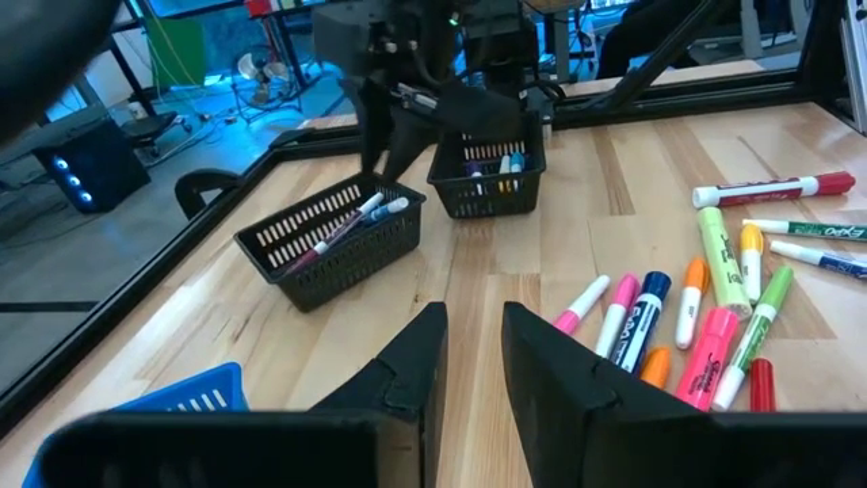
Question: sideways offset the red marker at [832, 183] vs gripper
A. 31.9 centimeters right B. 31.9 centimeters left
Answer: A.

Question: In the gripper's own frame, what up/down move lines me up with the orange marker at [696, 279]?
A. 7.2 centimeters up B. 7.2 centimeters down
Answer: B.

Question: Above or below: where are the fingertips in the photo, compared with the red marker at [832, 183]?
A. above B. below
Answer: B.

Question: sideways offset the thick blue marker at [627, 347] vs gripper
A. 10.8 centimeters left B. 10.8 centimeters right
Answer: B.

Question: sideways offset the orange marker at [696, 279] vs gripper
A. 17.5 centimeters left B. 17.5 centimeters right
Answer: B.

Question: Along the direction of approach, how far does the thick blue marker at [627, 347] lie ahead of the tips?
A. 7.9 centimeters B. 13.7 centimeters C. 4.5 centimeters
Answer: B.

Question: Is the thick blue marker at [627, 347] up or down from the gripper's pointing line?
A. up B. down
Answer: B.

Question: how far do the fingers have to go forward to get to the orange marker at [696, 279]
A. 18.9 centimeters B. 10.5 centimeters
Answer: A.

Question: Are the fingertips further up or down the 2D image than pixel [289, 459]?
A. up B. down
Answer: A.

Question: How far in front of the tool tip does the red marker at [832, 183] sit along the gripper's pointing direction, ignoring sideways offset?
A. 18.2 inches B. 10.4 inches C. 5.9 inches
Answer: B.

